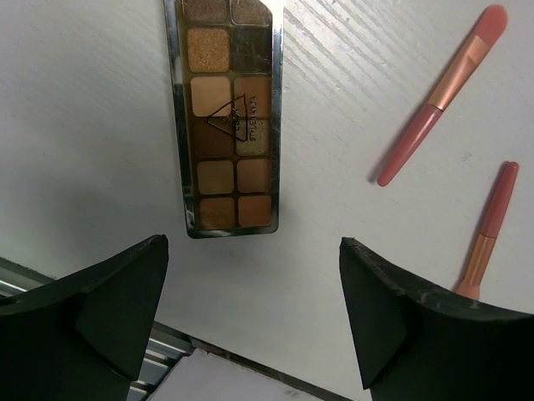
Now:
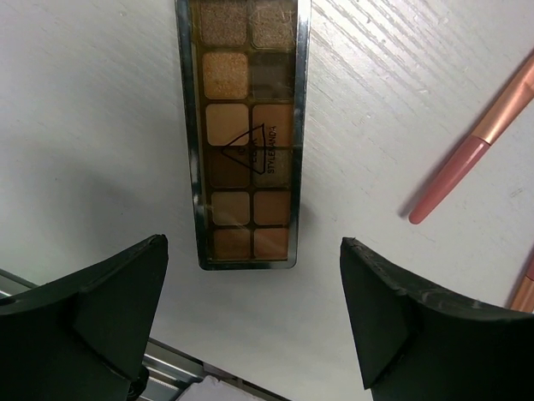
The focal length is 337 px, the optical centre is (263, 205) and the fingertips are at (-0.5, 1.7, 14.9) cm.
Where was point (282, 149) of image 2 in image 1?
[262, 119]
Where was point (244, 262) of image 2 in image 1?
[229, 230]
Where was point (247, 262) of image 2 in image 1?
[232, 230]
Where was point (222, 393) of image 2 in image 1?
[211, 365]
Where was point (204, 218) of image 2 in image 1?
[191, 188]
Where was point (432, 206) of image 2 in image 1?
[396, 170]
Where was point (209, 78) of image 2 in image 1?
[193, 52]
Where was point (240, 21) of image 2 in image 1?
out of view
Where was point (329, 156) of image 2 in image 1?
[304, 126]
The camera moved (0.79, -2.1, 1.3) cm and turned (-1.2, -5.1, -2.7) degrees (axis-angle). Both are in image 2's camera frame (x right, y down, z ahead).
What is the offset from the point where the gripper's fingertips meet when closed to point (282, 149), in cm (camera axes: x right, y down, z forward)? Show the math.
In image 1: (262, 119)
Lens distortion: small
Corrected for the turn = (262, 119) rotated by (1.2, 5.1, 2.7) degrees = (296, 112)
Parallax in y = 112 - 149 = -37 px
Pixels from centre = 112 - 205 = -93 px
Depth = (focal length * move down - pixels from centre * move ahead) / parallax = (337 * (-2.1) - (-93) * 1.3) / (-37) = (-707.7 - (-120.9)) / (-37) = -586.8 / (-37) = 15.9 cm
Right of the camera = (x - centre x) * depth / focal length = (282 - 263) * 15.9 / 337 = 0.9 cm
Down from the camera = (y - centre y) * depth / focal length = (149 - 205) * 15.9 / 337 = -2.6 cm
Offset = (right, down, depth) - fingertips = (0.9, -2.6, 15.9) - (-0.5, 1.7, 14.9) = (1.4, -4.3, 1.0) cm
Between the fingers? no
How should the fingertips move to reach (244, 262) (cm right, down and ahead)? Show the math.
In image 1: (229, 230)
Lens distortion: small
Corrected for the turn = (229, 230) rotated by (1.2, 5.1, 2.7) degrees = (258, 222)
Parallax in y = 222 - 262 = -40 px
Pixels from centre = 222 - 205 = 17 px
Depth = (focal length * move down - pixels from centre * move ahead) / parallax = (337 * (-2.1) - 17 * 1.3) / (-40) = (-707.7 - 22.1) / (-40) = -729.8 / (-40) = 18.2 cm
Right of the camera = (x - centre x) * depth / focal length = (244 - 263) * 18.2 / 337 = -1.0 cm
Down from the camera = (y - centre y) * depth / focal length = (262 - 205) * 18.2 / 337 = 3.1 cm
Offset = (right, down, depth) - fingertips = (-1.0, 3.1, 18.2) - (-0.5, 1.7, 14.9) = (-0.5, 1.4, 3.3) cm
Between the fingers? no
